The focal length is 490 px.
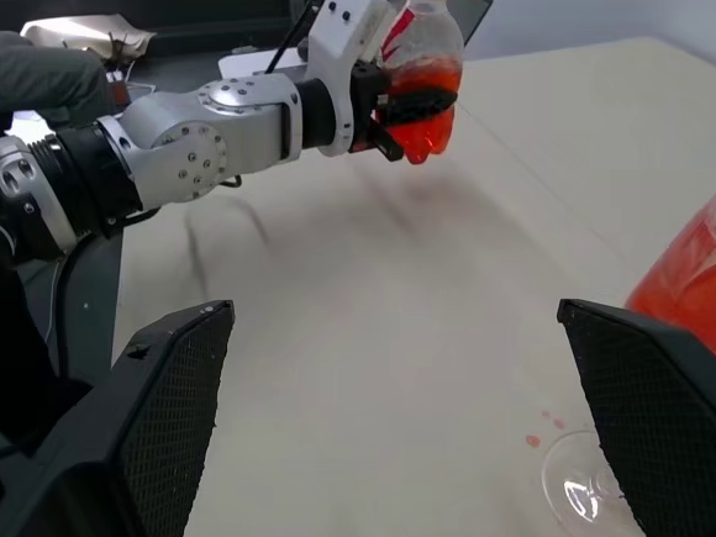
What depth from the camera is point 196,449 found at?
80mm

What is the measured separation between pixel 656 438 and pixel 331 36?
315mm

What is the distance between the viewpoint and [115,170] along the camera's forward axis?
0.284 meters

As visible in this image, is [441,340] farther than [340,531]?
Yes

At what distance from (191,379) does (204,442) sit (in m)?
0.014

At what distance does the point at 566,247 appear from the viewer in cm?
41.1

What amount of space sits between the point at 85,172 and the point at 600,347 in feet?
0.929

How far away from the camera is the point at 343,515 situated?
0.815ft

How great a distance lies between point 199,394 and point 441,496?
21.3 centimetres

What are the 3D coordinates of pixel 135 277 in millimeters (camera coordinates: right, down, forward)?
(-175, 7, 377)

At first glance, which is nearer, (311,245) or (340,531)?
(340,531)

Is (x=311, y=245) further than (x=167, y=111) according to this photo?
Yes

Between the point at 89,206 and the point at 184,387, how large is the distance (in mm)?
253

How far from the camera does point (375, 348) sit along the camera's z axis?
0.329 meters

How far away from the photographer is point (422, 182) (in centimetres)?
47.4

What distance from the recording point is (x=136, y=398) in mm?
63

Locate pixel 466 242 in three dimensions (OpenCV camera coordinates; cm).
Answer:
(9.1, -2.2, 41.0)

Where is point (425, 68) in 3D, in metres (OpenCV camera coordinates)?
(0.051, -0.152, 0.368)

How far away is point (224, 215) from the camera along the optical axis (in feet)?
1.435

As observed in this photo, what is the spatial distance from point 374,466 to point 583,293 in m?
0.211

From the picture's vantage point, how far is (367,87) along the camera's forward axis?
0.354 meters
